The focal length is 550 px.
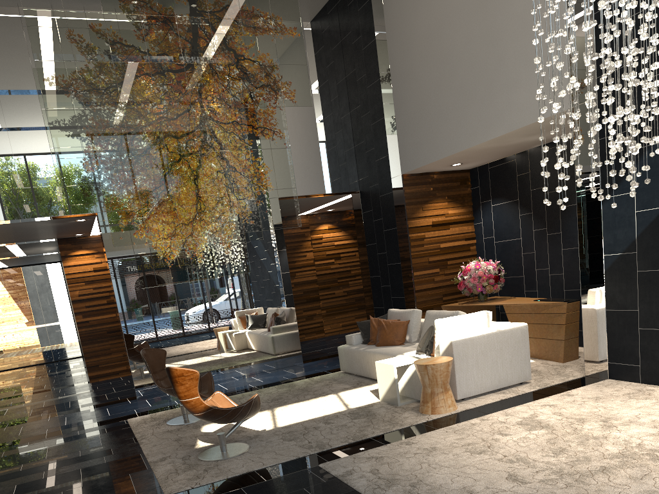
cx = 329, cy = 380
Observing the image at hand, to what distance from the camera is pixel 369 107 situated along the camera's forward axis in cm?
892

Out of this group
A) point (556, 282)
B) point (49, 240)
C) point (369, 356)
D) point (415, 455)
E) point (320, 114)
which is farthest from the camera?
point (49, 240)

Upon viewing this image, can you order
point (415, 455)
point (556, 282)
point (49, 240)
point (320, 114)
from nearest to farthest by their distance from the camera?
point (415, 455), point (556, 282), point (320, 114), point (49, 240)

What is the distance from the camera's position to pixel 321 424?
573 centimetres

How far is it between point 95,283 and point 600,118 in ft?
29.6

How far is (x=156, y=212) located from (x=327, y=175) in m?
3.25

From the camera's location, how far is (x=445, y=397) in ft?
18.0

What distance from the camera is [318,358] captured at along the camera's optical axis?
32.8 feet

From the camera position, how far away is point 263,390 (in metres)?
7.82

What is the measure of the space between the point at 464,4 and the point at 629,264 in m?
3.81

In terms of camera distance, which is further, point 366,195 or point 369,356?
point 366,195

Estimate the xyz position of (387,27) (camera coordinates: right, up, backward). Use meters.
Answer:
(0.85, 5.12, -8.05)

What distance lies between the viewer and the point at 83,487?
15.9 feet

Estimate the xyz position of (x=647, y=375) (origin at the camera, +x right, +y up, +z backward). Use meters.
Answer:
(3.14, 0.04, -5.48)

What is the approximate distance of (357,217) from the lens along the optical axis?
9.99 meters

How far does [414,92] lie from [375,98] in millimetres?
1064

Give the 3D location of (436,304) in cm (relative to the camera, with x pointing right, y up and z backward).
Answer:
(173, 123, -902)

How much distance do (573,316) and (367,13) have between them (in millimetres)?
5570

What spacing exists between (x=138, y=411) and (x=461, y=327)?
4.49 metres

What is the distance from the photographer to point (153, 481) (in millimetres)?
4743

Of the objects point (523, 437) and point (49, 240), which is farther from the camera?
point (49, 240)

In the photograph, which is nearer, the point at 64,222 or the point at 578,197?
the point at 578,197

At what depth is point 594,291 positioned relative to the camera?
583cm
